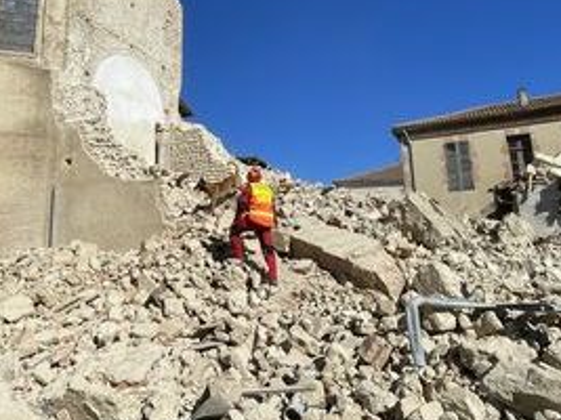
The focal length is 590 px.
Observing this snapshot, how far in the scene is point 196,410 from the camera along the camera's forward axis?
520 cm

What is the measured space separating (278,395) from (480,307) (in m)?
2.07

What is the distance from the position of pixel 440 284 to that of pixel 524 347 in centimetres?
110

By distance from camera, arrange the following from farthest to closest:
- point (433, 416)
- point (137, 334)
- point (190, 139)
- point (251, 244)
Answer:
point (190, 139) > point (251, 244) > point (137, 334) > point (433, 416)

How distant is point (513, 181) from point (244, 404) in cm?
1779

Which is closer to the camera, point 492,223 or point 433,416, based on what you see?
point 433,416

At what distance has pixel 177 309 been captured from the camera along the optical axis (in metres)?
7.14

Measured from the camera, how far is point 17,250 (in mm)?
10305

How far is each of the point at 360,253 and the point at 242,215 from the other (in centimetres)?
163

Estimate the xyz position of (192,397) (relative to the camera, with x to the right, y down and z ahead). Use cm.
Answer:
(-83, 172, 560)

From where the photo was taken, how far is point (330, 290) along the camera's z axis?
7246mm

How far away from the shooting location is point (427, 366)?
5420 millimetres

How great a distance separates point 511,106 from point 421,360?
2019cm

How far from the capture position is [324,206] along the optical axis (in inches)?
417

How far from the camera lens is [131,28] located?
1359cm

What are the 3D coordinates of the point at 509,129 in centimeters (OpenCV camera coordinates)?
(835, -305, 2269)

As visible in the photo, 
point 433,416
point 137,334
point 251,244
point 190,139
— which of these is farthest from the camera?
point 190,139

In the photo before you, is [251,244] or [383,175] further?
[383,175]

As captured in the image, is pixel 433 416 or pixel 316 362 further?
pixel 316 362

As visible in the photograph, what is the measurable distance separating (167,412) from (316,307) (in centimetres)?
221

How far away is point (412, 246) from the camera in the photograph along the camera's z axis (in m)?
8.56

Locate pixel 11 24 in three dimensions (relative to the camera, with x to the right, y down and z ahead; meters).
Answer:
(-5.45, -3.77, 11.32)

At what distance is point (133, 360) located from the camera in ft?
20.1
